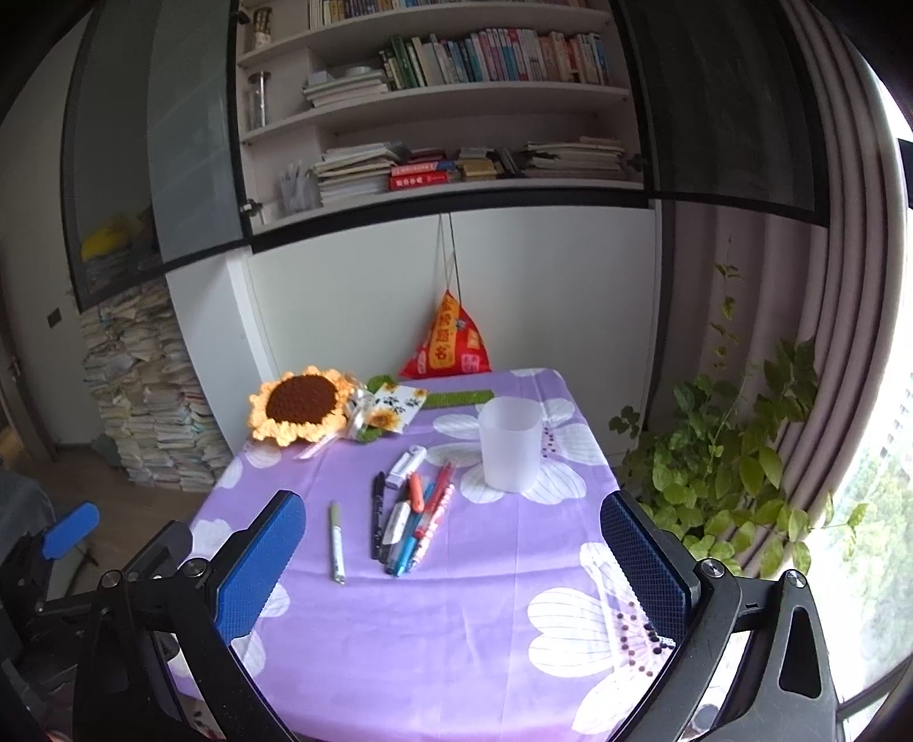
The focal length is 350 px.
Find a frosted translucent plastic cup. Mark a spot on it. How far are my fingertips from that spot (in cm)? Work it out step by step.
Where the fingertips would meet: at (456, 487), depth ≈ 12.9 cm
Frosted translucent plastic cup: at (499, 415), depth ≈ 41.7 cm
Ahead = object depth - fingertip depth = 41.7 - 12.9 = 28.8 cm
Right of the fingertips ≈ 5.4 cm
Down from the fingertips ≈ -0.6 cm
Distance = √(ahead² + right² + down²) = √(28.8² + 5.4² + (-0.6)²) = 29.3 cm
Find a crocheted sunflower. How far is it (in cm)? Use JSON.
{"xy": [299, 405], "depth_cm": 53.2}
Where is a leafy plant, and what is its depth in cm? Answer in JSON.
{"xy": [708, 480], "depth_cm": 51.6}
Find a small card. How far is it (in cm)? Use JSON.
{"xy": [398, 403], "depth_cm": 57.0}
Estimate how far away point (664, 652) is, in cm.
19.9
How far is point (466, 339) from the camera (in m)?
0.72
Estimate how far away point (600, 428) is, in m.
1.01
